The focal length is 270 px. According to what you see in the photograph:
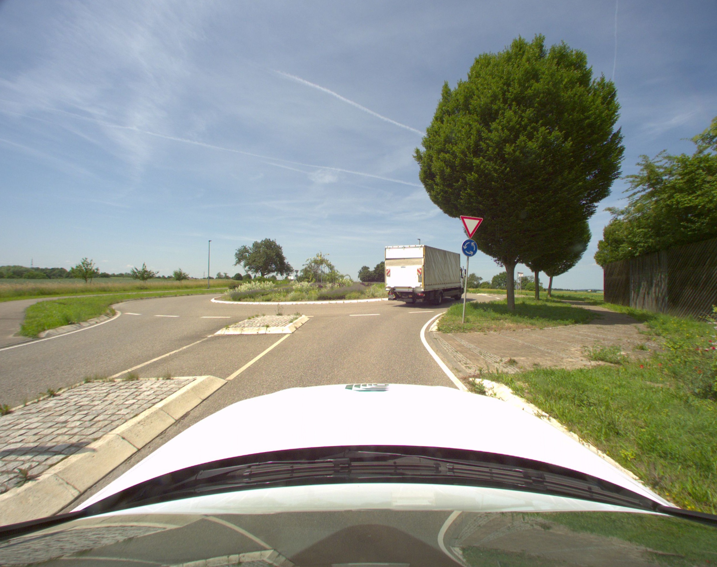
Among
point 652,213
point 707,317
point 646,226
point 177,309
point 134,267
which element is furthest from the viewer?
point 134,267

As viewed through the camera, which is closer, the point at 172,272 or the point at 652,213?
the point at 652,213

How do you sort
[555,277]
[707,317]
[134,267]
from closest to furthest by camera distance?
[707,317] < [555,277] < [134,267]

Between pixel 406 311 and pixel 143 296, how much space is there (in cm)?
2785

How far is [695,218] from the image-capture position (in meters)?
10.1

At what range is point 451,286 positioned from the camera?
1922 cm

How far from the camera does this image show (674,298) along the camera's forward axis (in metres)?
11.5

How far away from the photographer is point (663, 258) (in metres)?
12.3

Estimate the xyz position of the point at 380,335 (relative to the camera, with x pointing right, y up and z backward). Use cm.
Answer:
(48, -154, -776)

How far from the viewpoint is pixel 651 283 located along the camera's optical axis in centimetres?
1332

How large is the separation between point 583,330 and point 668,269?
311 inches

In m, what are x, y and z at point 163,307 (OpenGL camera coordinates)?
(-13.07, -1.67, -17.52)

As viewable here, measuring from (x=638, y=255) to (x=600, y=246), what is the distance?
18114mm

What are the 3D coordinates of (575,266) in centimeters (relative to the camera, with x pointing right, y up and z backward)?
(1863, 136, -2358)

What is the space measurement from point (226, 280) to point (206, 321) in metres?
61.0

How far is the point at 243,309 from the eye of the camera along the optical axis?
15.3 m

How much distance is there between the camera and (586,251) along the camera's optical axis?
23.0m

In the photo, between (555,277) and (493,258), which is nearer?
(493,258)

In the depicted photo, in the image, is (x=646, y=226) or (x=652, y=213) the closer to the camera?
(x=652, y=213)

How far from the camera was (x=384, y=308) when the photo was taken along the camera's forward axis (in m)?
15.1

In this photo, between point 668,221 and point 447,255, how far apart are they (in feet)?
33.2

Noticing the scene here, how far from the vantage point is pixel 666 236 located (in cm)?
1111

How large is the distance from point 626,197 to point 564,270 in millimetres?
14108
